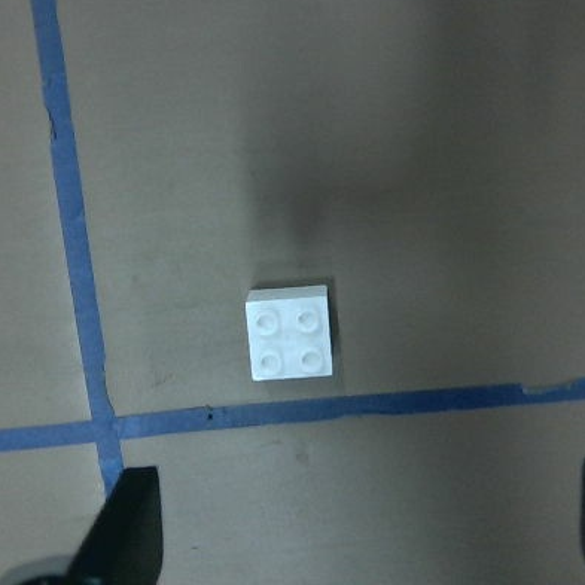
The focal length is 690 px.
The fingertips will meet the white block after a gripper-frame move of 2.2 centimeters to the left, 0.8 centimeters up and 10.8 centimeters forward.
